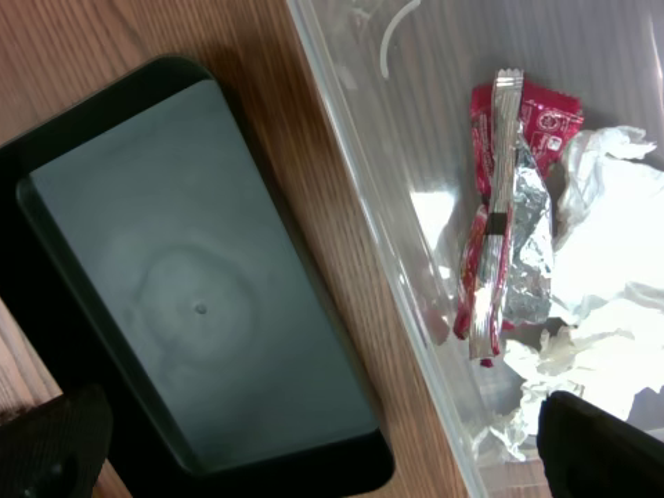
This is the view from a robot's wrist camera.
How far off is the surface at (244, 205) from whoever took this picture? 27.1 centimetres
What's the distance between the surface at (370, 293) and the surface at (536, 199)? 11.7 centimetres
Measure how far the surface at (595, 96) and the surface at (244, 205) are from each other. 19.8 centimetres
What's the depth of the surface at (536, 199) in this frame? 19.3 centimetres
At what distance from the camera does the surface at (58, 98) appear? 26.7 centimetres
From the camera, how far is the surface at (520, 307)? 21.9 centimetres
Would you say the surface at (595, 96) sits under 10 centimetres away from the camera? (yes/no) no
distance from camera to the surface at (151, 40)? 25.0 centimetres
